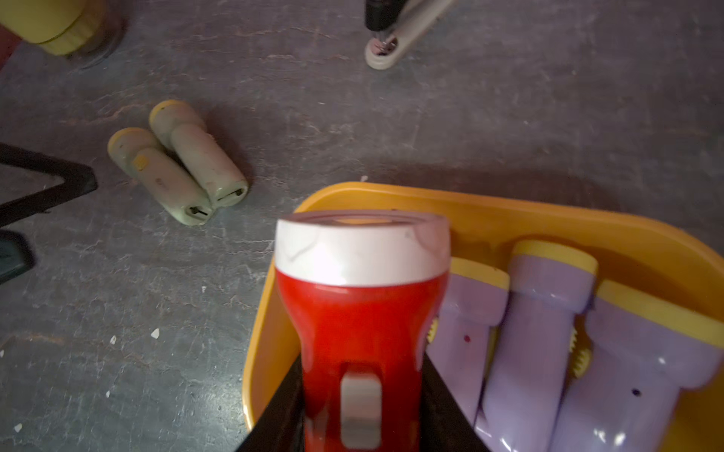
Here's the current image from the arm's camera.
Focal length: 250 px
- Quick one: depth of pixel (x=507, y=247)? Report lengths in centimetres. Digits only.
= 18.6
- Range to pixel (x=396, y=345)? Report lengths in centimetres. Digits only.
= 6.2
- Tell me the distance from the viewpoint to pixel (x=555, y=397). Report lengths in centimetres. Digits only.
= 14.1
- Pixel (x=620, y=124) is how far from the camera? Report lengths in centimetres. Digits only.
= 20.7
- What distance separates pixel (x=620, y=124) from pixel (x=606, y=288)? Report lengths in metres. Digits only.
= 0.150
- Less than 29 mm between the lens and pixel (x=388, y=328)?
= No.
